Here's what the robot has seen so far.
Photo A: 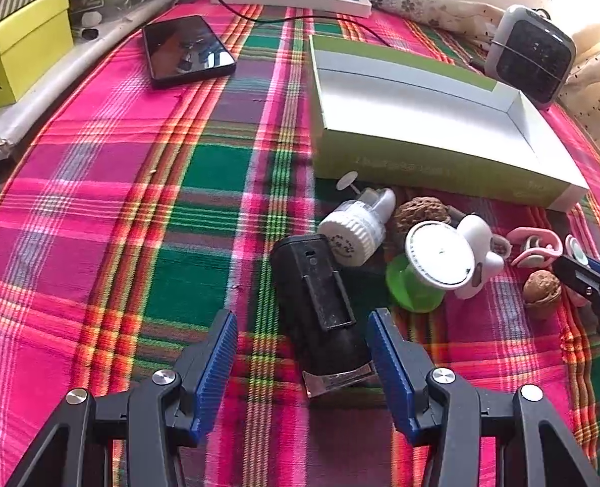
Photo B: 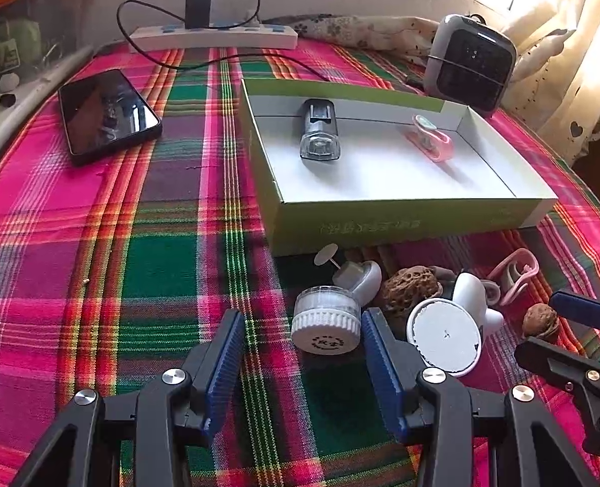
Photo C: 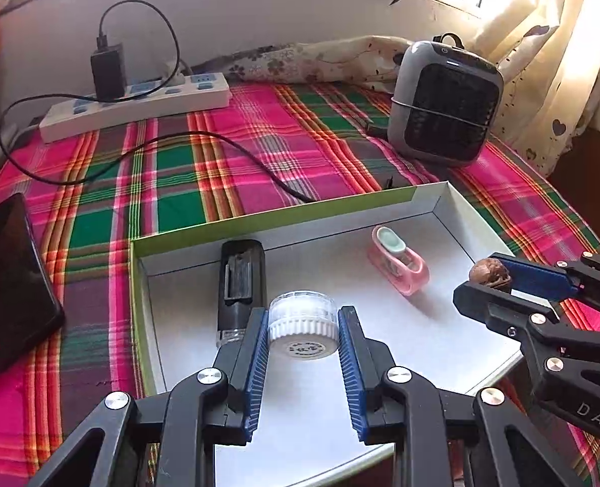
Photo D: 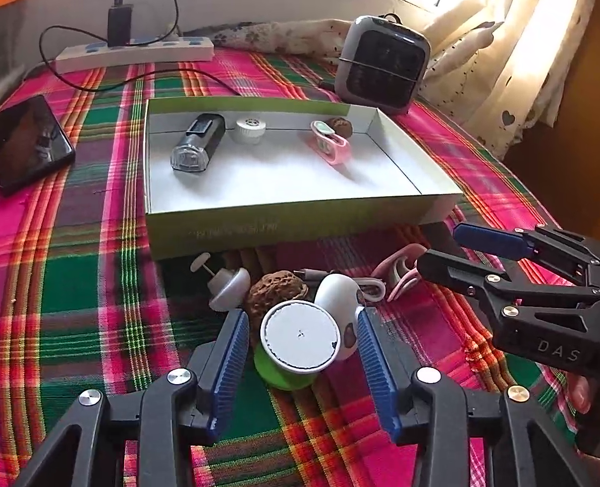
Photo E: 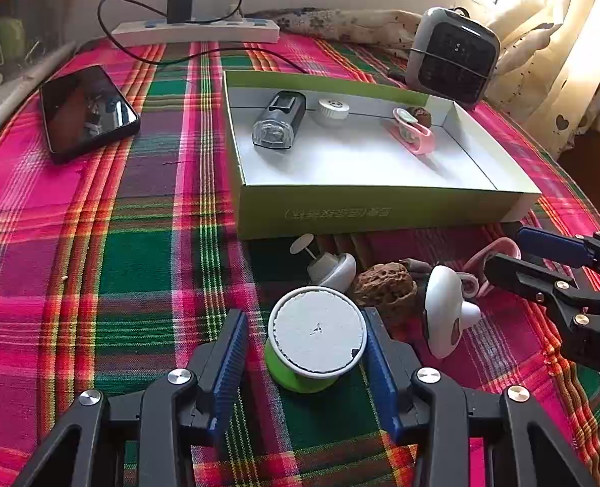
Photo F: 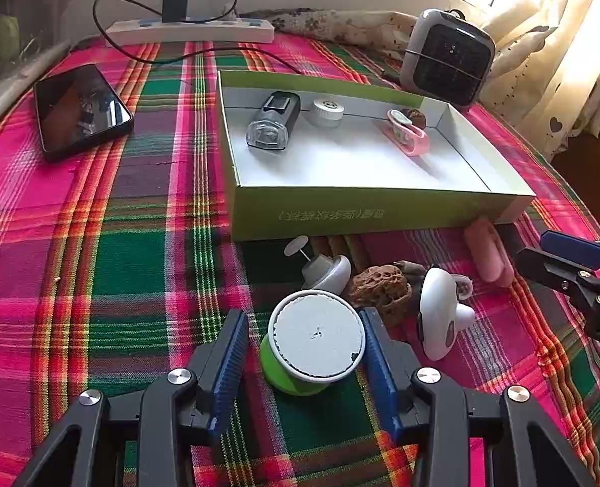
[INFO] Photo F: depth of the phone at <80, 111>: 0.187 meters
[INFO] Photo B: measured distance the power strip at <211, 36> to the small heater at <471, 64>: 0.363 meters
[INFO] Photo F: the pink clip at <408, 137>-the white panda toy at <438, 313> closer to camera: the white panda toy
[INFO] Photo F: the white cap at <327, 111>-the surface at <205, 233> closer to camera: the surface at <205, 233>
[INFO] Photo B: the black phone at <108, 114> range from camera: 0.203 meters
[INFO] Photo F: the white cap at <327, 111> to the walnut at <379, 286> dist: 0.162 meters
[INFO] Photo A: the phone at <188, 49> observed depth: 0.240 meters
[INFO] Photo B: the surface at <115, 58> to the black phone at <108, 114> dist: 0.229 meters
